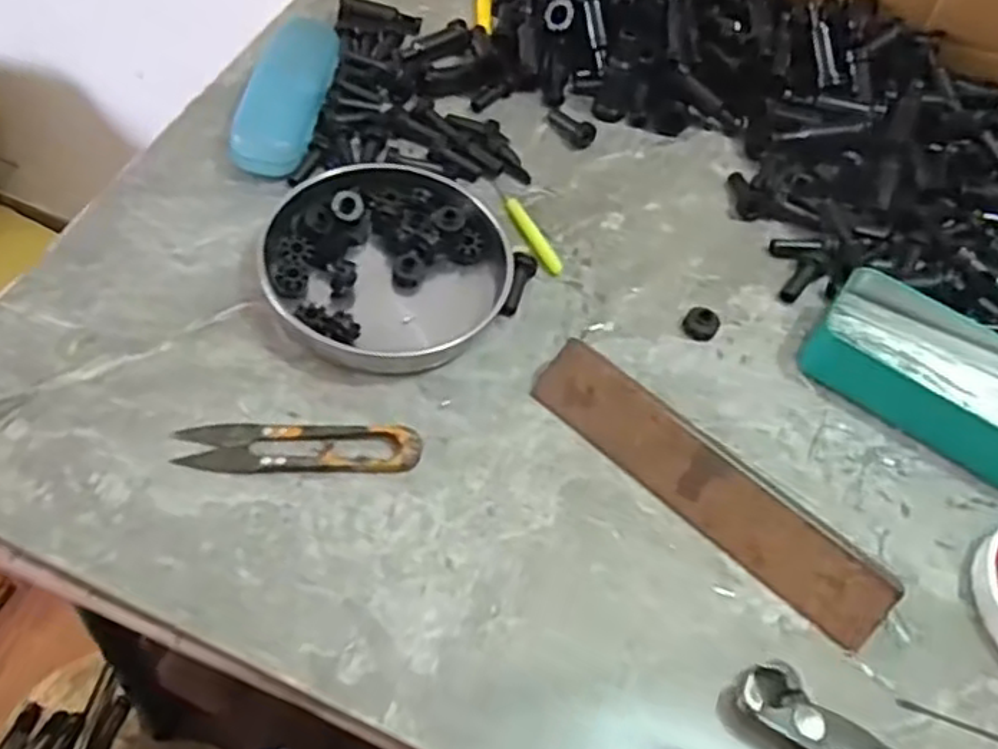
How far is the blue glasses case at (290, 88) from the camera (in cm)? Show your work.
Edge pixels: (312, 17), (254, 176)
Real size ≈ 11.5 cm
Apparent size = sqrt((312 - 254)^2 + (176 - 17)^2) = 169 px
Focal length ≈ 820 px
Depth = focal length * real size / apparent size = 820 * 11.5 / 169 = 55.8 cm
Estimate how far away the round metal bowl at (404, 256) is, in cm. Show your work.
Edge pixels: (256, 272), (518, 272)
Real size ≈ 15.0 cm
Apparent size = 518 - 256 = 262 px
Depth = focal length * real size / apparent size = 820 * 15.0 / 262 = 46.9 cm
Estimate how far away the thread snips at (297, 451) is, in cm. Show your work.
Edge pixels: (175, 438), (422, 440)
Real size ≈ 11.9 cm
Apparent size = sqrt((422 - 175)^2 + (440 - 438)^2) = 247 px
Depth = focal length * real size / apparent size = 820 * 11.9 / 247 = 39.5 cm
